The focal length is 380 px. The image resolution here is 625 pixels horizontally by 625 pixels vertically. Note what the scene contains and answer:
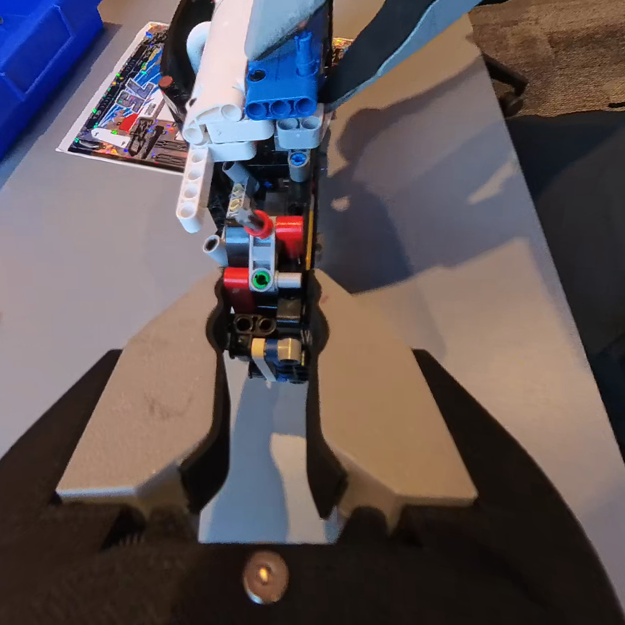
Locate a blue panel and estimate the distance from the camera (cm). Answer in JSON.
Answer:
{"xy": [283, 84], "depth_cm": 11.9}

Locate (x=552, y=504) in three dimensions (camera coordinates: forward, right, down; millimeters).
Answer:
(67, 38, 31)

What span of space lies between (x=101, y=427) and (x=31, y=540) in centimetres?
2.1

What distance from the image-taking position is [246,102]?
0.119 metres

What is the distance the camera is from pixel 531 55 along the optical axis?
4.139 feet

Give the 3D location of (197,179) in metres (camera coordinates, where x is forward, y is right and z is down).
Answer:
(0.127, -0.040, -0.046)

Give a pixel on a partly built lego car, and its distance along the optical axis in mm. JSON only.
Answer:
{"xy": [258, 158], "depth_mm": 141}

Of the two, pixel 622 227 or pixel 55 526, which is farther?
pixel 622 227

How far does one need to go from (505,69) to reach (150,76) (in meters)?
1.098

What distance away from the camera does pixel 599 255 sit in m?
0.339

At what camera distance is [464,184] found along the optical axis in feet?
0.833

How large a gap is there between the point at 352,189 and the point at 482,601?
0.774 ft

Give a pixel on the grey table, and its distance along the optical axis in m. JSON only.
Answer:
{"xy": [60, 237], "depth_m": 0.249}

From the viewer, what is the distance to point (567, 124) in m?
0.382

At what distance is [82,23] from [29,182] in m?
0.151

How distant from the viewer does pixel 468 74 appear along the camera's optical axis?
29.1 centimetres

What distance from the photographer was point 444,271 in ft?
0.758

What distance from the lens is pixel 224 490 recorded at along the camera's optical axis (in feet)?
0.615

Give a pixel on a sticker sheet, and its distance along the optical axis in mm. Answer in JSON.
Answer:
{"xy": [129, 114], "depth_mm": 293}
